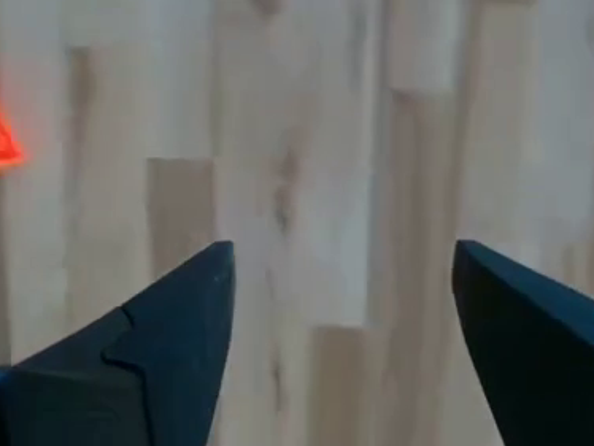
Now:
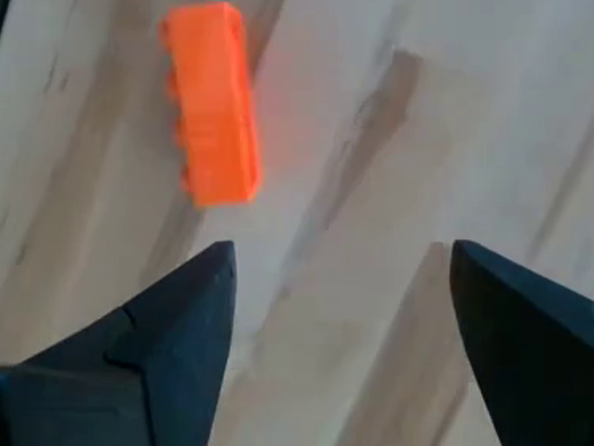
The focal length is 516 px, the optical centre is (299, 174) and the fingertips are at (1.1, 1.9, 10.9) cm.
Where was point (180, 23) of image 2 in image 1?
out of view
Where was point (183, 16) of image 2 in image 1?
out of view
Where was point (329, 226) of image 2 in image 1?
[79, 174]
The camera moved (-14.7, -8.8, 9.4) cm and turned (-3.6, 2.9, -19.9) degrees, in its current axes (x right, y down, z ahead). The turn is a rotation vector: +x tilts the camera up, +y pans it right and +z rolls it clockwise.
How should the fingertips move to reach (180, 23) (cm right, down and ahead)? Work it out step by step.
In image 1: out of view, so can't triangulate
Estimated depth ≈ 16.0 cm
Right of the camera = (x − centre x) × depth ÷ focal length = (180 − 299) × 16.0 ÷ 516 = -3.7 cm
Down from the camera = (y − centre y) × depth ÷ focal length = (23 − 174) × 16.0 ÷ 516 = -4.7 cm
From the fingertips = (right, down, depth) − fingertips = (-3.7, -4.7, 16.0) − (1.1, 1.9, 10.9) = (-4.8, -6.6, 5.1) cm
Would closing now pinch that exact spot? no
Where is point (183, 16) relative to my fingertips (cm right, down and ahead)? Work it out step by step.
In image 1: out of view, so can't triangulate
Estimated depth ≈ 15.9 cm
Right of the camera = (x − centre x) × depth ÷ focal length = (183 − 299) × 15.9 ÷ 516 = -3.6 cm
Down from the camera = (y − centre y) × depth ÷ focal length = (16 − 174) × 15.9 ÷ 516 = -4.9 cm
From the fingertips = (right, down, depth) − fingertips = (-3.6, -4.9, 15.9) − (1.1, 1.9, 10.9) = (-4.7, -6.8, 5.0) cm
Would closing now pinch that exact spot? no
